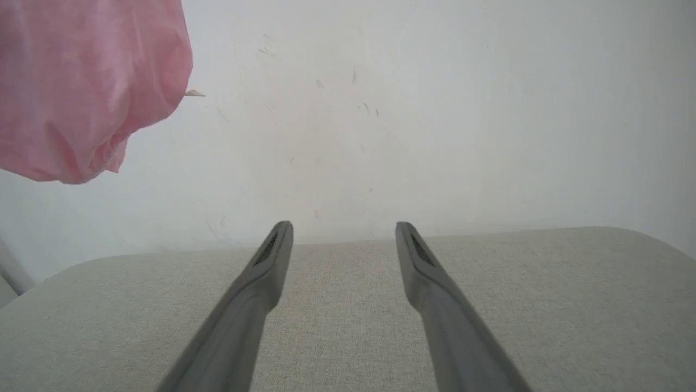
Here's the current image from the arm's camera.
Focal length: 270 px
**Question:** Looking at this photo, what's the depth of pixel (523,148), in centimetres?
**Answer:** 48 centimetres or so.

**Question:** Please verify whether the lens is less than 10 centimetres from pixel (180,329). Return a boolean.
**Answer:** False

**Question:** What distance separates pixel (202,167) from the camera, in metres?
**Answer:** Estimated at 0.57 metres.

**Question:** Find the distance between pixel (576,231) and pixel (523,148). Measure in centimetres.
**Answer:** Roughly 16 centimetres.

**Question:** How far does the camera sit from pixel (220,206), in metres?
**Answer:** About 0.61 metres.

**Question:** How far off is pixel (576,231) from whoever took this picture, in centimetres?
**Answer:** The depth is 41 centimetres.

